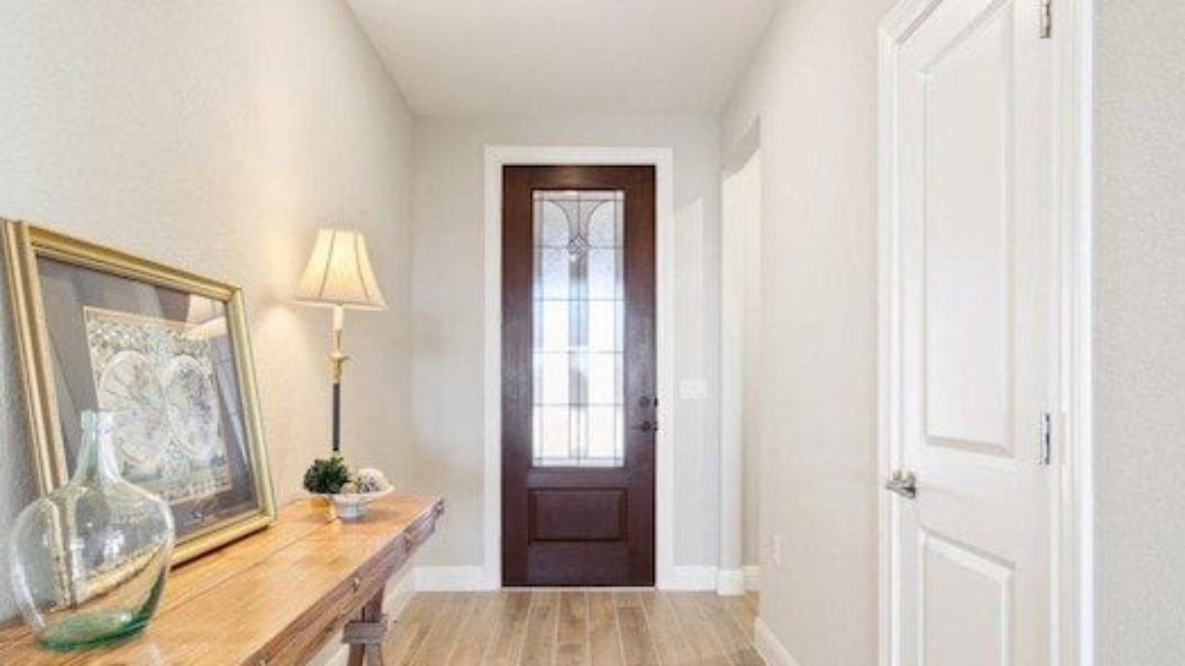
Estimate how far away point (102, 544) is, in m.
1.042
